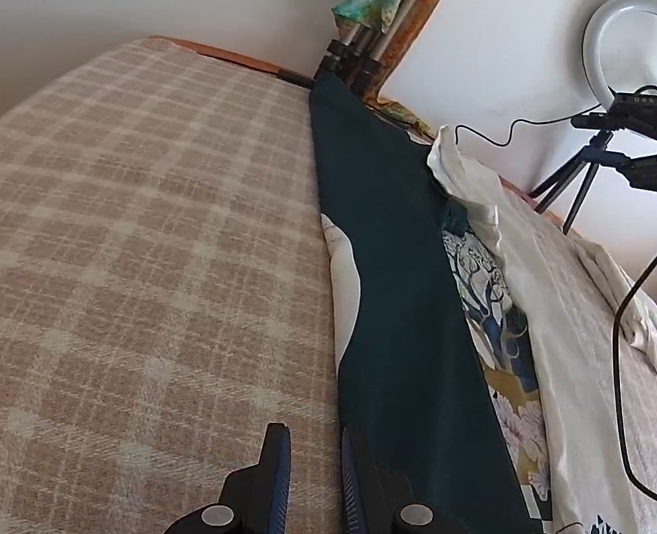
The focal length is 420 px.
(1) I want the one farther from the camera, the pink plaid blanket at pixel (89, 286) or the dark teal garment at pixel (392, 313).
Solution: the dark teal garment
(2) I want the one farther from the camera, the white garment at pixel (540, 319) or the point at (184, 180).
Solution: the white garment at pixel (540, 319)
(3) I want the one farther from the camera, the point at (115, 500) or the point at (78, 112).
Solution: the point at (78, 112)
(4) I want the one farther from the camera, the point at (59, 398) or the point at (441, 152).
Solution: the point at (441, 152)
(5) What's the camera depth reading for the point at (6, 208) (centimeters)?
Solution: 17.8 cm
